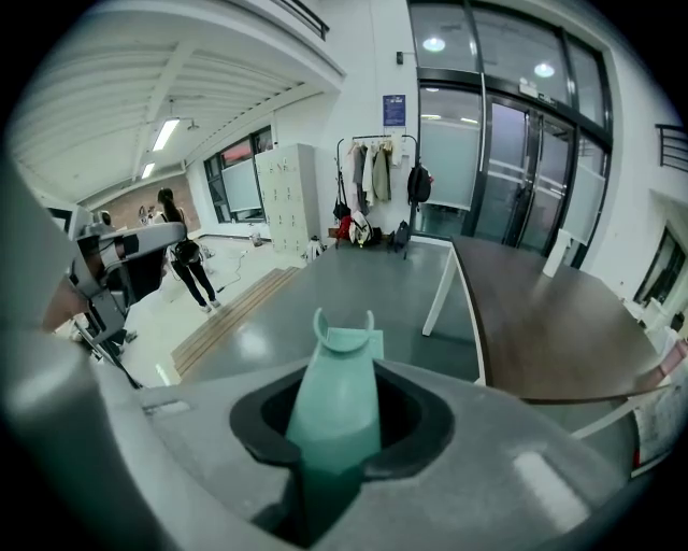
Checking: how far is pixel x=299, y=236 from my camera right now?
A: 555 centimetres B: 1134 centimetres C: 271 centimetres
C
How far away from the viewer does pixel x=324, y=230 sit?
A: 301 centimetres B: 183 centimetres C: 112 centimetres
A
how far is it pixel x=386, y=343 to pixel x=326, y=237
A: 239 centimetres B: 340 centimetres C: 484 centimetres D: 168 centimetres
A
Is it more than 140 centimetres from the camera to pixel x=326, y=237?
A: Yes B: No
A
